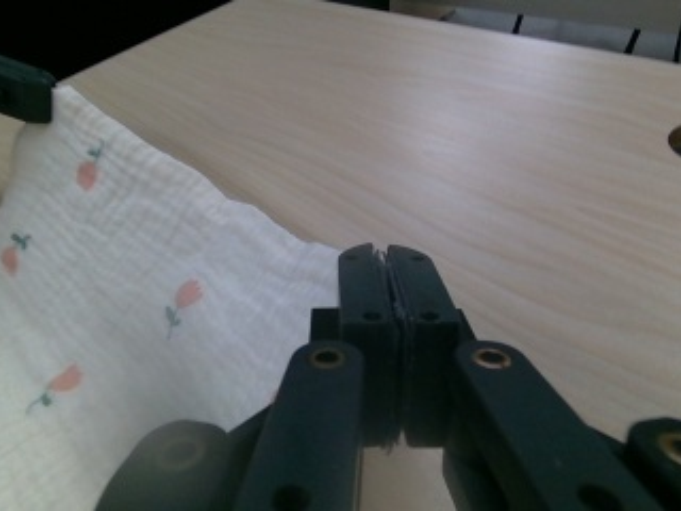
* **camera range to the cloth at pixel column 81, row 352:** 220 mm.
* **distance between the point at column 458, row 94 and the cloth at pixel column 81, row 352:** 296 mm.
* **farther from viewpoint the point at column 190, row 77 vs the point at column 373, row 473:** The point at column 190, row 77.
* **nearest to cam (the point at column 364, row 207|the point at column 24, row 416):** The point at column 24, row 416.
* **the point at column 458, row 94 compared to the point at column 362, row 297, nearer:** The point at column 362, row 297.
* **viewer distance to the point at column 499, row 111:** 319 mm.
* **the point at column 24, row 416 → the point at column 364, row 207 length:** 196 mm.
